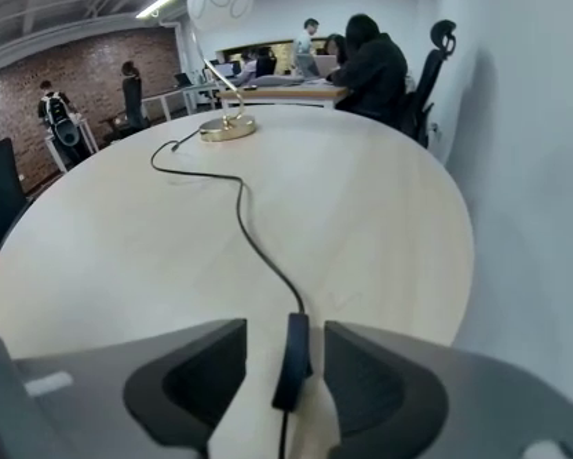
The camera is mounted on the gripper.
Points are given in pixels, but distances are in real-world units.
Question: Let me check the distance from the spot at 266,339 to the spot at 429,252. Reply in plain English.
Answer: I get 178 mm.

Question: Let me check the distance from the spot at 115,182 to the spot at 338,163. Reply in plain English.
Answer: I get 451 mm.

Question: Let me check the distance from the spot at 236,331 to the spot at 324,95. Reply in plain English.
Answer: I get 1137 mm.

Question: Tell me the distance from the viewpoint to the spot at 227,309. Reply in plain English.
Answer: Depth: 162 mm.

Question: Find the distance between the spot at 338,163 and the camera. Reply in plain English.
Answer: I'd say 342 mm.

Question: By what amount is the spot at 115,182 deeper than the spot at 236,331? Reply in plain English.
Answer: It's 259 mm farther away.

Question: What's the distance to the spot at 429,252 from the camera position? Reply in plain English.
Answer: 192 mm.

